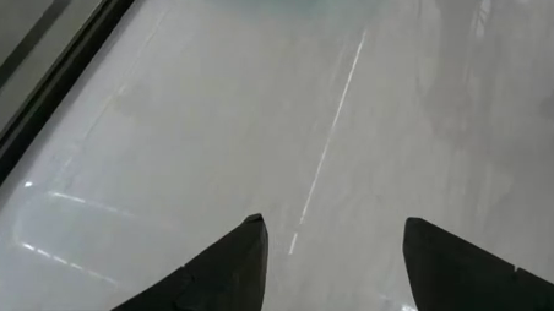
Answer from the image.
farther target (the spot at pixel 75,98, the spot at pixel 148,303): spot at pixel 75,98
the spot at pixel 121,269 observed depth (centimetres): 33.0
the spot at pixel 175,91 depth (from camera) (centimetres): 41.0
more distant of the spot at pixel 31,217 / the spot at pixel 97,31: spot at pixel 97,31
